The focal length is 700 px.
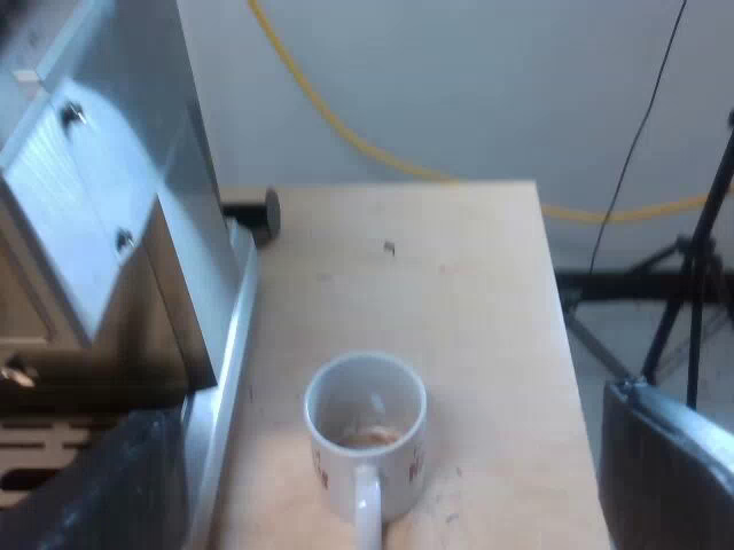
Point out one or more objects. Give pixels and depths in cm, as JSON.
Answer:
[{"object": "dark tripod", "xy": [688, 287], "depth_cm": 123.8}, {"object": "white mug", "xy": [367, 430], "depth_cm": 53.7}]

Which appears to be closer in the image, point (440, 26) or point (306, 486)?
point (306, 486)

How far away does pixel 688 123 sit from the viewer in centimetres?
128.6

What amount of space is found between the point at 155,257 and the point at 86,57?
5.63 inches

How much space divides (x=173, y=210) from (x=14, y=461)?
0.212 m

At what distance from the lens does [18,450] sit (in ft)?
1.620

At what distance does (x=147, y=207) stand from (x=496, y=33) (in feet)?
3.000

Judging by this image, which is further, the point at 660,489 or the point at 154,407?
the point at 154,407

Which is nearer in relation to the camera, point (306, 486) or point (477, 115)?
point (306, 486)

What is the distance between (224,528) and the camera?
50.5cm

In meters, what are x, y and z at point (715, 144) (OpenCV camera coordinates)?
(0.629, -0.267, 1.318)

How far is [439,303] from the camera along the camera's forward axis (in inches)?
25.77

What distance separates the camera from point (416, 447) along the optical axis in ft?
1.513

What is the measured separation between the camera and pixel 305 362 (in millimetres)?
609

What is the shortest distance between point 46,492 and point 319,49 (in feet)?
3.921

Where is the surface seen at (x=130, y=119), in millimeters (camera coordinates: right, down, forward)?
(-135, -92, 386)

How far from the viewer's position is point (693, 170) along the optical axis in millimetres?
1363

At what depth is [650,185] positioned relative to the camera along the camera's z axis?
139.4 cm
